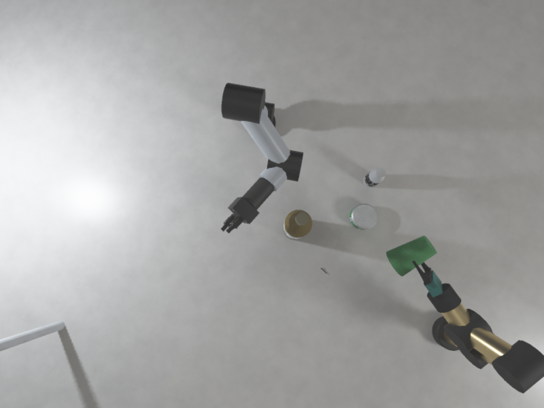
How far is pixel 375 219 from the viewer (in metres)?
1.016

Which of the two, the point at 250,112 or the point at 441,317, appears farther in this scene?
the point at 441,317

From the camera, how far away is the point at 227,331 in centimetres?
100.0

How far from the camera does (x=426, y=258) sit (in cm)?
82.1

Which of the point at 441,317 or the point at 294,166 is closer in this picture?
the point at 294,166

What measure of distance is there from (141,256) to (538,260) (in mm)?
1309

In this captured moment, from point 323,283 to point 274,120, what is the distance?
1.873 feet

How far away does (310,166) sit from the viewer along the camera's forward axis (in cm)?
108.2

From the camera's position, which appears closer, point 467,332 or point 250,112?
point 250,112

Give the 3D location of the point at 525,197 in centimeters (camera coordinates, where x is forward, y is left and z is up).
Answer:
(105.8, -85.6, 2.2)

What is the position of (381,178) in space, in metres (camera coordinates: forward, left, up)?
(0.978, -0.341, 0.080)

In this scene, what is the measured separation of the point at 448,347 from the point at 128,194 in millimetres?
1136

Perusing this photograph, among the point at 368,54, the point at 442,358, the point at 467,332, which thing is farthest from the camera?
the point at 368,54

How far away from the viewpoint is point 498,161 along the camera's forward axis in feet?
3.540

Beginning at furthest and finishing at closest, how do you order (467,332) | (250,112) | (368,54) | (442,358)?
(368,54) > (442,358) > (467,332) > (250,112)

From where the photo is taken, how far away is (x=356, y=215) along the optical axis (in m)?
1.019

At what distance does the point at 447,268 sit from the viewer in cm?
102.4

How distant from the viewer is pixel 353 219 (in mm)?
1017

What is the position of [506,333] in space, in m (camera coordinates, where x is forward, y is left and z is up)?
(0.991, -0.743, -0.410)

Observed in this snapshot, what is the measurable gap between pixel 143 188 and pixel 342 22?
0.944m

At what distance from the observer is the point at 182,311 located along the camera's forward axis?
1.010 m

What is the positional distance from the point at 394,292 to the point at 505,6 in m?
1.144

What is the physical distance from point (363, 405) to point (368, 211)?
0.600 meters
